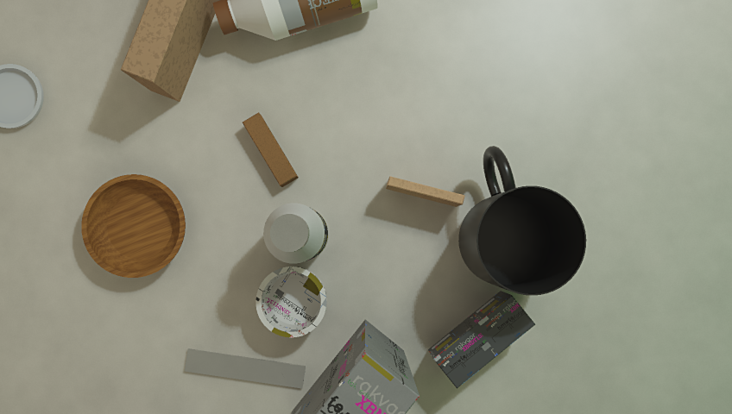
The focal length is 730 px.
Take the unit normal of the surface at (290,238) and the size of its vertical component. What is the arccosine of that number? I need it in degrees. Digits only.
0
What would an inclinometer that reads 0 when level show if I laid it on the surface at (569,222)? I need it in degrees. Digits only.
90
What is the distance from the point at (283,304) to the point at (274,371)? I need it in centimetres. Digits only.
6.2
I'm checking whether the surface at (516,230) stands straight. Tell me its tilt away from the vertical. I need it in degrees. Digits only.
90
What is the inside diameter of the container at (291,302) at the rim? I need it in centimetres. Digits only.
5.3
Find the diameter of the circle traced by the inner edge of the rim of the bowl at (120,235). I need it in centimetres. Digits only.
8.5
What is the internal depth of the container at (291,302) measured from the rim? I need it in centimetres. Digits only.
3.4
